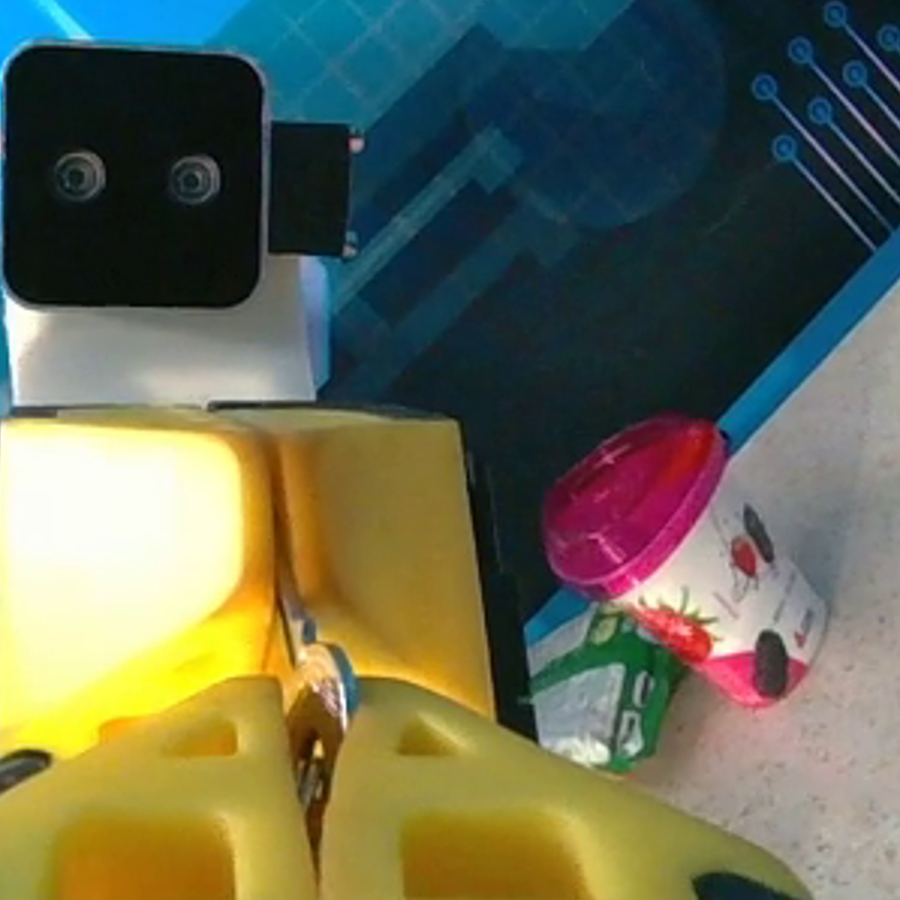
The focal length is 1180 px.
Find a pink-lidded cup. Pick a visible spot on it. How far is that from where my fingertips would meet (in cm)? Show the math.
Where the fingertips would meet: at (319, 748), depth: about 9.3 cm
Pink-lidded cup: at (648, 531), depth: about 48.3 cm
Ahead = object depth - fingertip depth = 48.3 - 9.3 = 39.0 cm
Right of the fingertips: about 14.1 cm
Down from the fingertips: about 5.6 cm
Distance = sqrt(ahead^2 + right^2 + down^2) = sqrt(39.0^2 + 14.1^2 + 5.6^2) = 41.8 cm
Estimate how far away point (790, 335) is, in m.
0.80
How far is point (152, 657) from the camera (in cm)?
10.1
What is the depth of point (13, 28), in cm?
73.2
